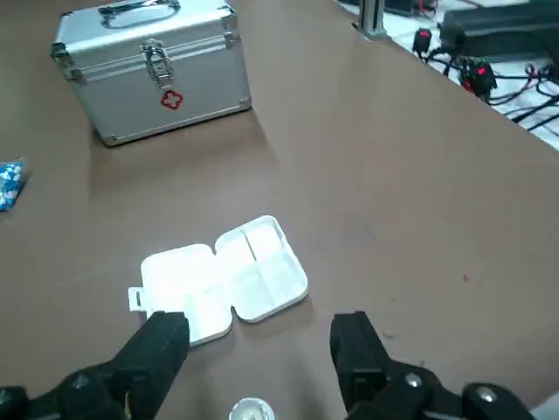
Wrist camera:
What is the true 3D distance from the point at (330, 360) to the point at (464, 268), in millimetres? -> About 169 millimetres, straight-line.
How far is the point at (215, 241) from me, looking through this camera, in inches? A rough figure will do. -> About 16 inches.
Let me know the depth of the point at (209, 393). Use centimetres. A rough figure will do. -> It's roughly 29 centimetres from the lens.
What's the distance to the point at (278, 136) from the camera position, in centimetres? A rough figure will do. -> It's roughly 52 centimetres from the lens.
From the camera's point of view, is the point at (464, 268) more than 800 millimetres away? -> No.
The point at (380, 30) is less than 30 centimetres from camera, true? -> No.
